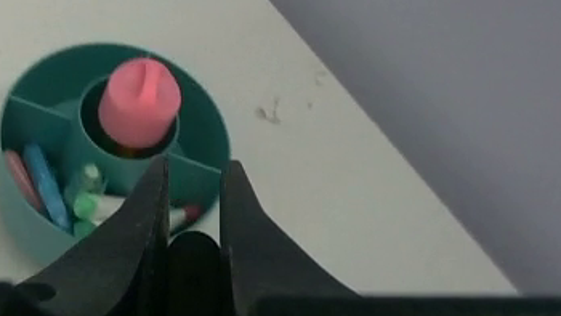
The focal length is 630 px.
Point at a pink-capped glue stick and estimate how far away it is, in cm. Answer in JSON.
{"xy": [141, 101], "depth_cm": 34.1}
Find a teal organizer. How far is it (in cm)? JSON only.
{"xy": [29, 89], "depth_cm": 40.6}
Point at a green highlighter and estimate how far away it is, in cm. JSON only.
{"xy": [191, 297], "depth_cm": 10.8}
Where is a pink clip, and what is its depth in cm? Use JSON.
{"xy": [20, 174], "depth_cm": 38.3}
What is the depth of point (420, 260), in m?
0.542
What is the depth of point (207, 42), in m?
0.595
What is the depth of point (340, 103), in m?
0.612
